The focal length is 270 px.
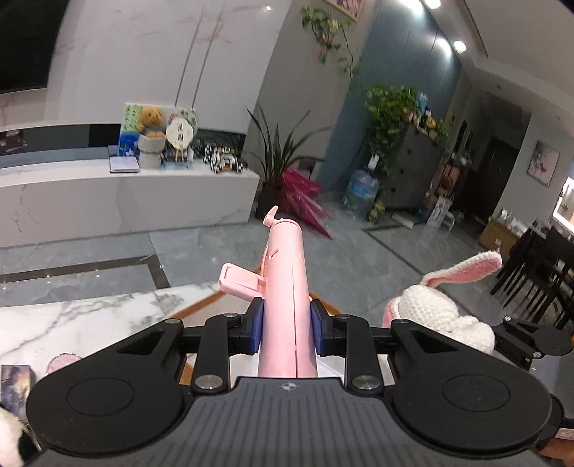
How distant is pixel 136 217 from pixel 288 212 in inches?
36.82

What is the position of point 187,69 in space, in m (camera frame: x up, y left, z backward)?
(0.895, 0.534, -1.118)

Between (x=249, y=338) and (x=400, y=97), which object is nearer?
(x=249, y=338)

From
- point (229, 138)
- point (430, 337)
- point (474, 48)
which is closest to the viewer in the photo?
point (430, 337)

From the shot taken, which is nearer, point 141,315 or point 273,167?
point 141,315

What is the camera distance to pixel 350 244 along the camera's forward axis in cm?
165.7

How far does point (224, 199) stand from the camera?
4.389 feet

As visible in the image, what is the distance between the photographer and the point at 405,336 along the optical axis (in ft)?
0.271

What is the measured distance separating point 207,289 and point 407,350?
426 millimetres

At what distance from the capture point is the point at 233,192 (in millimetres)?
1351

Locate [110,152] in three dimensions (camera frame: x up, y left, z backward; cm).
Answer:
(45.5, 93.6, -111.4)

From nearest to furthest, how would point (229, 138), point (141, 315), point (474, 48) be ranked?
point (141, 315), point (229, 138), point (474, 48)

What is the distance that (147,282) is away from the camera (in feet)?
2.897

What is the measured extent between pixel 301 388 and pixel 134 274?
3.359ft

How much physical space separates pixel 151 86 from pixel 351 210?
1.665 m

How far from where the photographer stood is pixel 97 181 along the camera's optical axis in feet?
2.885

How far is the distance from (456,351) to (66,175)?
1.284 metres

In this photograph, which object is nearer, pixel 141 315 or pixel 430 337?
pixel 430 337

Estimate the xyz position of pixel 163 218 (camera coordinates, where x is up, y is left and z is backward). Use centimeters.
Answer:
(10.0, 60.0, -117.3)

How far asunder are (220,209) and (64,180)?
809 millimetres

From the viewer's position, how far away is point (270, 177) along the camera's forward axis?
5.275 feet

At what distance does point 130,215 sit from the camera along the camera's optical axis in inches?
41.46

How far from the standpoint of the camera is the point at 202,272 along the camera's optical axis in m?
1.038
